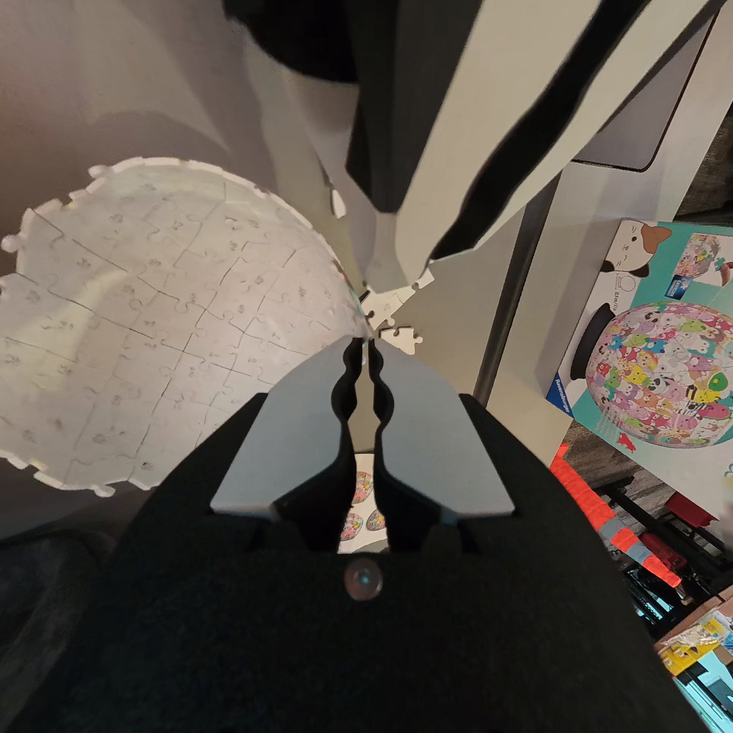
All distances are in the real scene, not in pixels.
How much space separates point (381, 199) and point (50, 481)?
0.140 metres

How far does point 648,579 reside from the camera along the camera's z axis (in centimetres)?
360.3

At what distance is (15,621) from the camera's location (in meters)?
0.202

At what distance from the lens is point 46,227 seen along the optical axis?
108 mm

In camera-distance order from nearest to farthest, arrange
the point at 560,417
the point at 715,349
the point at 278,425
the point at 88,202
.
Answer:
the point at 278,425, the point at 88,202, the point at 715,349, the point at 560,417

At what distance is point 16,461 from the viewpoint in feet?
0.329

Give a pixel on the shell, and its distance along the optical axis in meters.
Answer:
[159,317], 0.164 meters

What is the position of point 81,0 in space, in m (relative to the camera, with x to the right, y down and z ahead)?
(-0.110, -0.141, 0.118)

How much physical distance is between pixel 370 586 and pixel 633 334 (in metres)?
0.324

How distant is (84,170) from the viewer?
140mm

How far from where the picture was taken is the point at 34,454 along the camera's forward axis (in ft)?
0.349

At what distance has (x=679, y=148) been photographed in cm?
25.2

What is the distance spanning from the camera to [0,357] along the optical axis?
0.352 ft

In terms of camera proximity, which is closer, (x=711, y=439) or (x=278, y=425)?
(x=278, y=425)

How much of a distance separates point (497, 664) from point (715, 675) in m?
5.631

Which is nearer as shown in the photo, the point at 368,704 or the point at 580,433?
the point at 368,704

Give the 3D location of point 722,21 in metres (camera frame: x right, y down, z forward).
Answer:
(0.245, -0.237, 0.212)

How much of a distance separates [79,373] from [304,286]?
10.7cm
